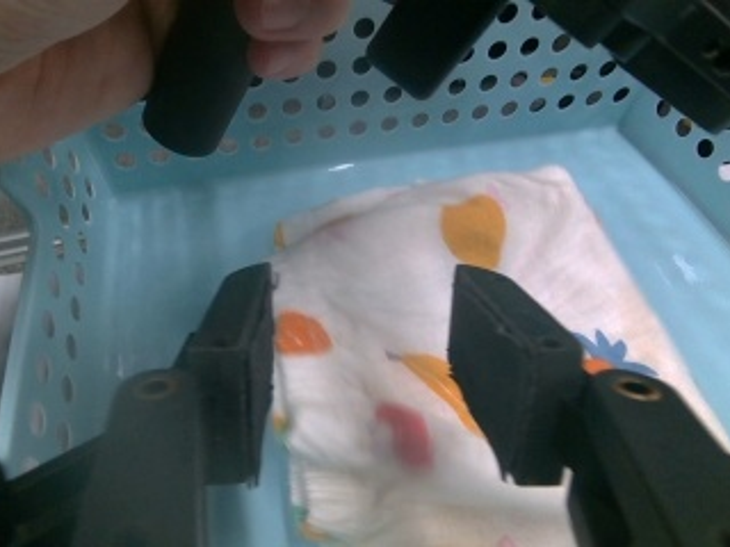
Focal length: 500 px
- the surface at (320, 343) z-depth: 6 in.
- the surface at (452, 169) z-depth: 10 in.
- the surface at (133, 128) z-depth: 8 in.
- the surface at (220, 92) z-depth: 5 in.
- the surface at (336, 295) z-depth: 7 in.
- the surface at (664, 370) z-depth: 7 in.
